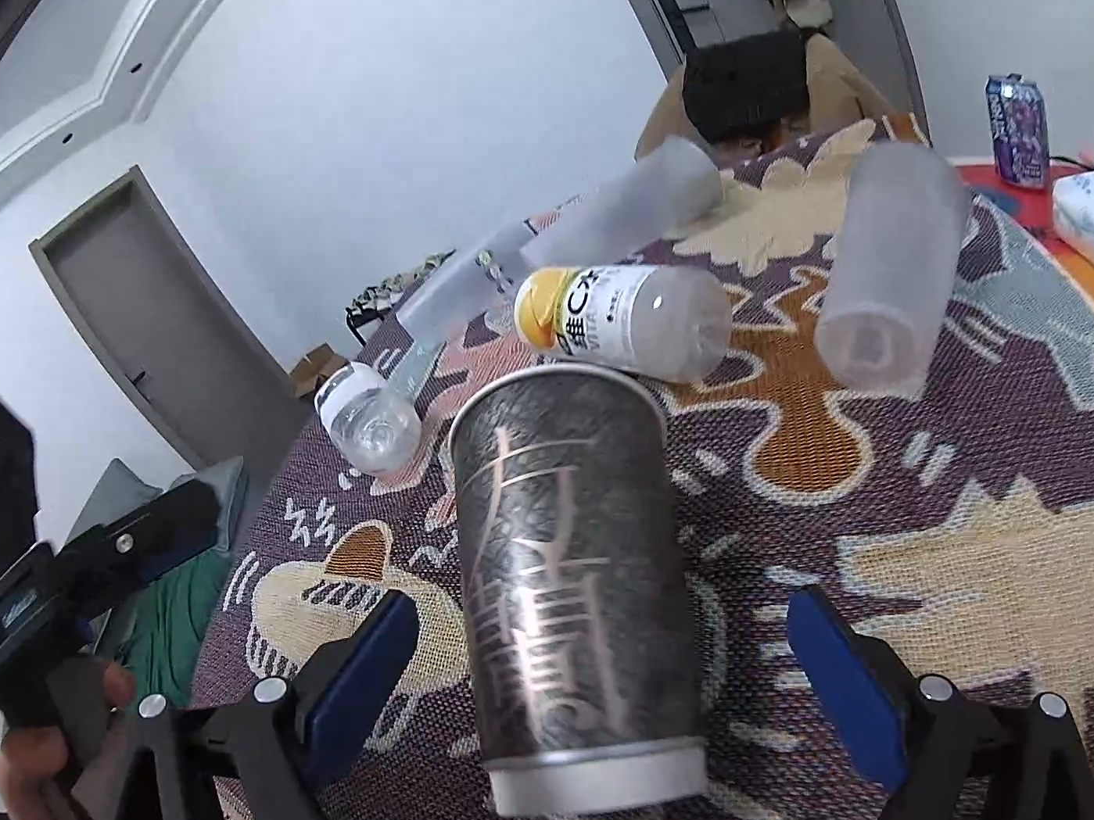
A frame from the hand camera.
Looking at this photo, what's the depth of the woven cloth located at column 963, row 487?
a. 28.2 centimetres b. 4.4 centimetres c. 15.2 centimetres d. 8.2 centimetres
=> c
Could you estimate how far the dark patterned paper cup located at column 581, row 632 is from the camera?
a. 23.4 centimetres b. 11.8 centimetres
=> b
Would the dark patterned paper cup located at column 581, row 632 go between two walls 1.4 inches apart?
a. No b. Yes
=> a
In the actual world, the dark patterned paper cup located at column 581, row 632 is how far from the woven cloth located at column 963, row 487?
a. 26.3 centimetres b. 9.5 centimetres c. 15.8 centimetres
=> c
